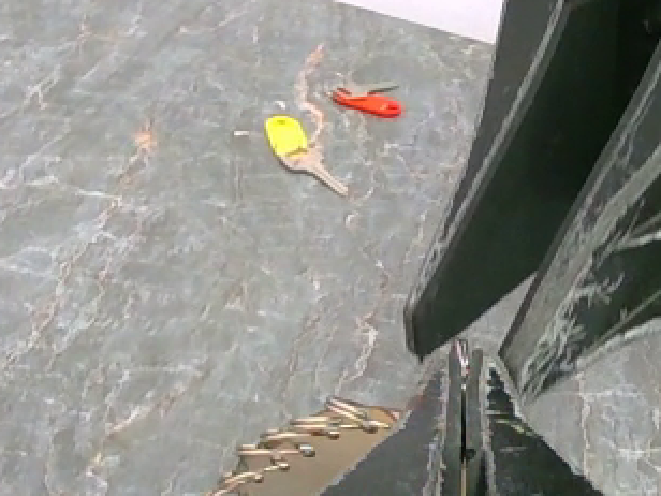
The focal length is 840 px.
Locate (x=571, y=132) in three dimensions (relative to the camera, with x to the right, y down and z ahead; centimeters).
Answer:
(5.7, -2.8, 19.5)

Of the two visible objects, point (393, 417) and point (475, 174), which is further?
point (393, 417)

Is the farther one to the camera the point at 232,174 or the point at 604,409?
the point at 232,174

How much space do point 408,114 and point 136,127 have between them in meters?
0.177

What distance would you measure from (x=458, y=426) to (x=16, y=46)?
0.579 meters

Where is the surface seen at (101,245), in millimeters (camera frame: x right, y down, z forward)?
(-114, -1, 455)

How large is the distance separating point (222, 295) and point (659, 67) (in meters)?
0.302

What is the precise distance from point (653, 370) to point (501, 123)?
10.53 inches

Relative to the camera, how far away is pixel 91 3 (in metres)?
0.684

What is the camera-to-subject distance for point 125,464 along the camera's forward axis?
0.349 metres

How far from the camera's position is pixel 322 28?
0.683m

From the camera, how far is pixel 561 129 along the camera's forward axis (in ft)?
0.627

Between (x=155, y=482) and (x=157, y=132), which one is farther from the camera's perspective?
(x=157, y=132)

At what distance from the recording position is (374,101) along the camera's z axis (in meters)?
0.592

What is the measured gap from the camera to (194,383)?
38.5 centimetres

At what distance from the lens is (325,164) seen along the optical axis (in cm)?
53.0

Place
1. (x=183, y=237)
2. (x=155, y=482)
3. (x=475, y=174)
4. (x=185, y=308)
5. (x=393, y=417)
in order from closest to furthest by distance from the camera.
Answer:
(x=475, y=174), (x=155, y=482), (x=393, y=417), (x=185, y=308), (x=183, y=237)

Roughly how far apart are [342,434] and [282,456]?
2.7 cm

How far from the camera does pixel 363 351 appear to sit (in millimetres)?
404

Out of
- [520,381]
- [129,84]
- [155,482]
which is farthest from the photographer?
[129,84]

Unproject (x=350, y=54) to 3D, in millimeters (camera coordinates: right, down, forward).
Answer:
(17, -147, 652)

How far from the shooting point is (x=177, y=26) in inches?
26.12

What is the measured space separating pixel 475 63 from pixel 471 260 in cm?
50.2
